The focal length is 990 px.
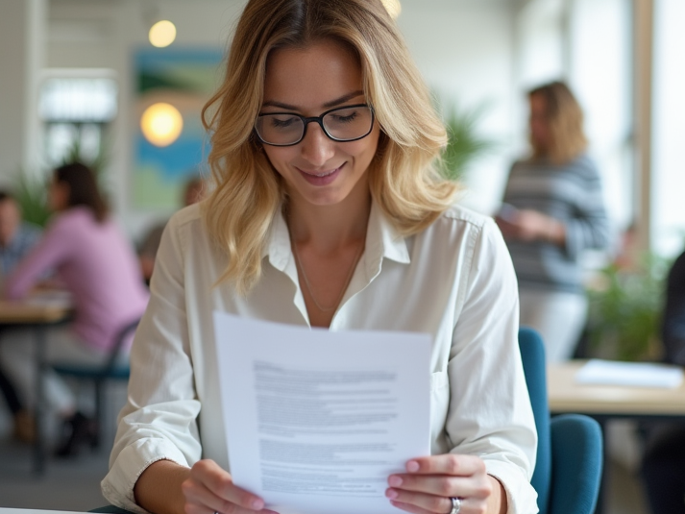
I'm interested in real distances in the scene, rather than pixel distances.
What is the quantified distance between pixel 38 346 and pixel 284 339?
413 centimetres

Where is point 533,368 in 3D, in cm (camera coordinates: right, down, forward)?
(37, 21, 190)

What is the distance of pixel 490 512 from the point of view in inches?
53.9

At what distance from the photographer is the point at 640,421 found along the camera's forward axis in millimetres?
2561

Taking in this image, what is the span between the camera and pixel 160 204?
10796 millimetres

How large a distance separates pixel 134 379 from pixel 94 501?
2.95 metres

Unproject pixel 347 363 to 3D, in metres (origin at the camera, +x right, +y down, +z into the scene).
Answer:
(0.01, 0.12, 1.11)

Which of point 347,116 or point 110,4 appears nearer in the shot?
point 347,116

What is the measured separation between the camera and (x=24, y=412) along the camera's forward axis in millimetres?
5698

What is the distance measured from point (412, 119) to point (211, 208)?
372 millimetres

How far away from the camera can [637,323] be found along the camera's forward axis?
175 inches

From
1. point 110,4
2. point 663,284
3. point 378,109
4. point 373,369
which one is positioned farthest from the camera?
point 110,4

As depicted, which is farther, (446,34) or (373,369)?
(446,34)

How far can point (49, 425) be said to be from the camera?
5.99m

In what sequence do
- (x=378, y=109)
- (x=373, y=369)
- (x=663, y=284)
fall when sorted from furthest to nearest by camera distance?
(x=663, y=284) → (x=378, y=109) → (x=373, y=369)

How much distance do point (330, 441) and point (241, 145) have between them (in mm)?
683

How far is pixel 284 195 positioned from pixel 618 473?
154 inches

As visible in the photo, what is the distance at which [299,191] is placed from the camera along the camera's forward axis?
1678mm

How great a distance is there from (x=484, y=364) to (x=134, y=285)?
396cm

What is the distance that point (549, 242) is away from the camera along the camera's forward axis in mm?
4118

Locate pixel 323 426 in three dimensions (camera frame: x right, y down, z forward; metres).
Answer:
(-0.02, 0.19, 1.14)

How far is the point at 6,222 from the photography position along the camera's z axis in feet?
20.9
